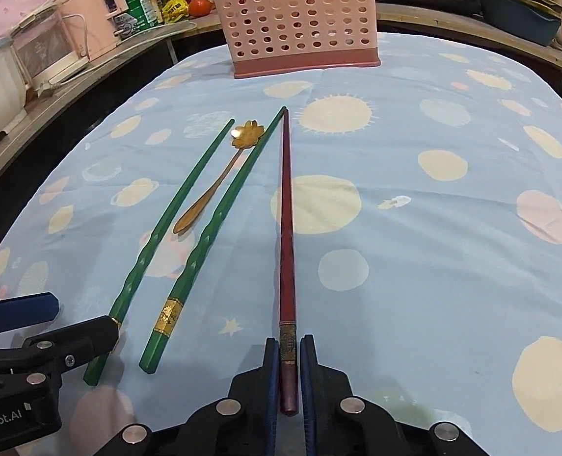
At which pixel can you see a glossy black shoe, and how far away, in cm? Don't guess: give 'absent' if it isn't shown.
absent
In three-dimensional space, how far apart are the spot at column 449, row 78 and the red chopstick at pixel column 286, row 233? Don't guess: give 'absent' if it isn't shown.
Going straight from the spot at column 449, row 78 to the red chopstick at pixel column 286, row 233 covers 29.1 cm.
